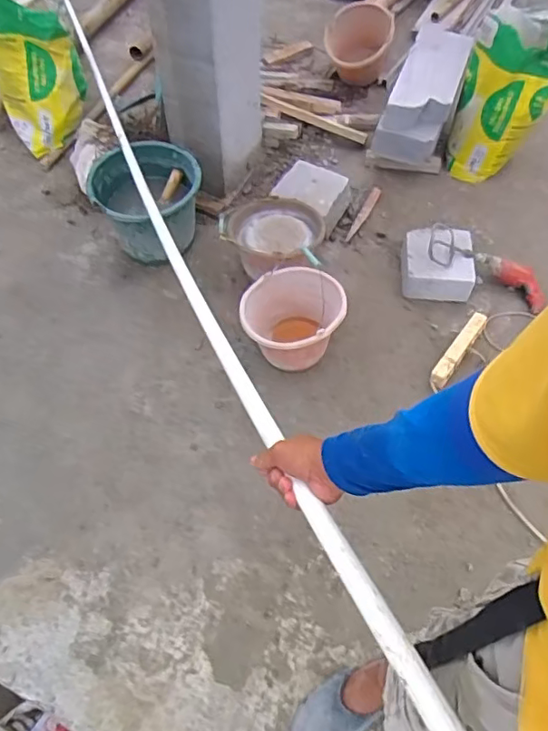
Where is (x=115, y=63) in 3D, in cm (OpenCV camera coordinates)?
(-70.6, -134.9, 248.8)

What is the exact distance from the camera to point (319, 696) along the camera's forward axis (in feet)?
3.71

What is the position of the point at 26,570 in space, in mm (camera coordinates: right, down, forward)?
(-591, 489, 1335)

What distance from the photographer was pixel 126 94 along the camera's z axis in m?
2.42

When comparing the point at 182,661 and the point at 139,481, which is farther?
the point at 139,481

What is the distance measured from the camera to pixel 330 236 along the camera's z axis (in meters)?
1.89

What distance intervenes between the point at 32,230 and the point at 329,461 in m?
1.72

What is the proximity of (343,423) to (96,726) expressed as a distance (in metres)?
0.88

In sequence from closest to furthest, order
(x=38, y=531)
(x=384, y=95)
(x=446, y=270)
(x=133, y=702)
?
(x=133, y=702), (x=38, y=531), (x=446, y=270), (x=384, y=95)

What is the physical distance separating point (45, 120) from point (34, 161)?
157mm

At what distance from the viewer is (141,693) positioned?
1189 mm

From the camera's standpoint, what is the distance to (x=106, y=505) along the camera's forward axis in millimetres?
1409

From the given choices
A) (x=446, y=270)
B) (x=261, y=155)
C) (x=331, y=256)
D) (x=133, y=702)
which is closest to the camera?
(x=133, y=702)

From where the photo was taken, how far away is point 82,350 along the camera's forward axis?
1.64m

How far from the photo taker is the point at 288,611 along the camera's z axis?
1270 mm

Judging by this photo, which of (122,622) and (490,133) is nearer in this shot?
(122,622)

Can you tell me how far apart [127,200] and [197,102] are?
37.1 centimetres

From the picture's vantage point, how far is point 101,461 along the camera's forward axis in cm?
147.2

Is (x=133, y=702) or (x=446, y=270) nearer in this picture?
(x=133, y=702)

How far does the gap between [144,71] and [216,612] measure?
2.21 meters

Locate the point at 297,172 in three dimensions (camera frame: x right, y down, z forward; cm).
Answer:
(7.6, -63.4, 183.6)

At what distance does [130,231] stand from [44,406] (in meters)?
0.57

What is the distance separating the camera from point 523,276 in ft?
5.54
